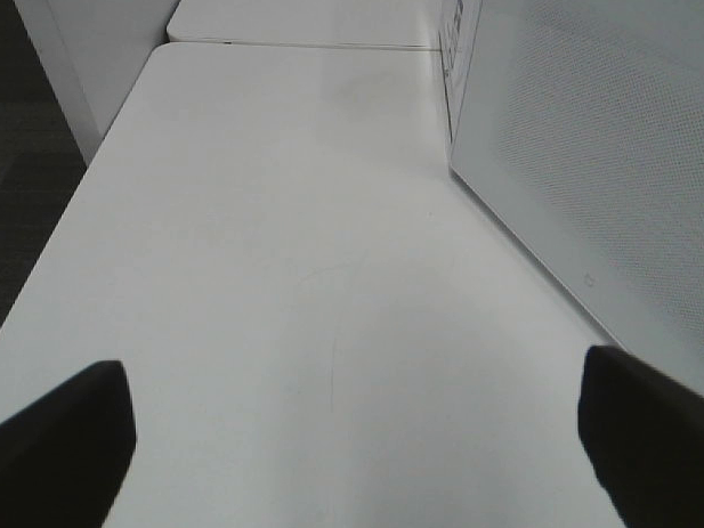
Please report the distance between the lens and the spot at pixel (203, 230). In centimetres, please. Somewhere near 48.6 centimetres.
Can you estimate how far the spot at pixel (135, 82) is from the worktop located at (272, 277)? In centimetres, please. Estimated: 34.1 centimetres.
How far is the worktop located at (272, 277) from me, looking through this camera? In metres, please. It's about 0.453 metres away.
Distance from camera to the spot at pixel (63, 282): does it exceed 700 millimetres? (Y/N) N
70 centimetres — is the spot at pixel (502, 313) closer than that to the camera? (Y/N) Y
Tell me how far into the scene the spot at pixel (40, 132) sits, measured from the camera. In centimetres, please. The depth is 168.6 centimetres.
